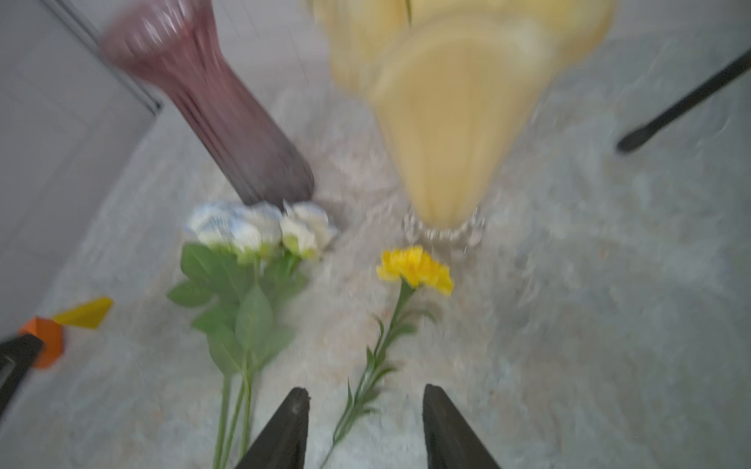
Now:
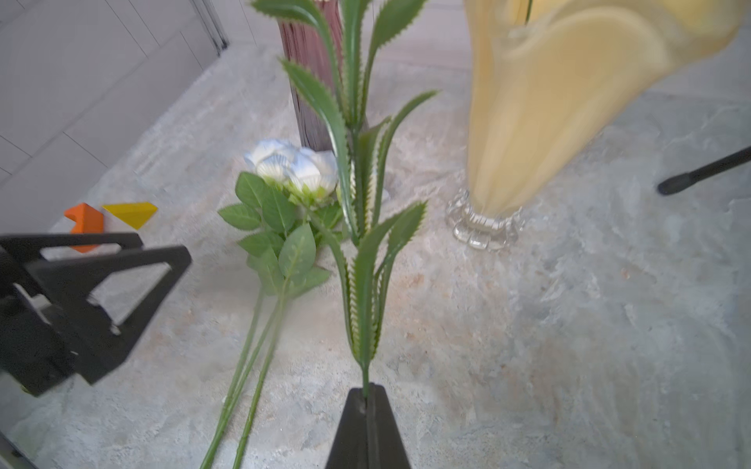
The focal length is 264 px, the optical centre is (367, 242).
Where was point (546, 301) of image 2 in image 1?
[524, 306]
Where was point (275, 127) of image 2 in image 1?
[219, 182]
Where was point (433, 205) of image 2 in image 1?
[389, 226]
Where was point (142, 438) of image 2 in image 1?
out of view
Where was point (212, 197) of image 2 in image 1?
[165, 274]
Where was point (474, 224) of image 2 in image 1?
[430, 240]
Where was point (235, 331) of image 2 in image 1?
[206, 420]
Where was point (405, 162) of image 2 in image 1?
[353, 186]
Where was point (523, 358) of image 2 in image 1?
[511, 378]
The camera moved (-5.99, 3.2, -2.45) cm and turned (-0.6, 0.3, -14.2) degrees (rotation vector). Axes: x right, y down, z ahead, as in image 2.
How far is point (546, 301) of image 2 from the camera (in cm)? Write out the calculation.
In image 1: (524, 306)
Lens distortion: small
Without the rotation = (524, 306) rotated by (0.6, -0.3, 14.2) degrees = (502, 339)
Disparity in x = 502 − 546 = -44 px
Pixels from centre = 502 − 367 = 135 px
Depth = (focal length × move right − pixels from centre × move ahead) / disparity = (264 × (-5.99) − 135 × (-2.45)) / (-44) = (-1581.36 − (-330.75)) / (-44) = -1250.61 / (-44) = 28.4 cm
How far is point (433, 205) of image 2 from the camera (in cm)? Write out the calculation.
In image 1: (389, 226)
Lens distortion: small
Without the rotation = (389, 226) rotated by (0.6, -0.3, 14.2) degrees = (391, 229)
Disparity in x = 391 − 433 = -42 px
Pixels from centre = 391 − 367 = 24 px
Depth = (focal length × move right − pixels from centre × move ahead) / disparity = (264 × (-5.99) − 24 × (-2.45)) / (-42) = (-1581.36 − (-58.8)) / (-42) = -1522.56 / (-42) = 36.3 cm
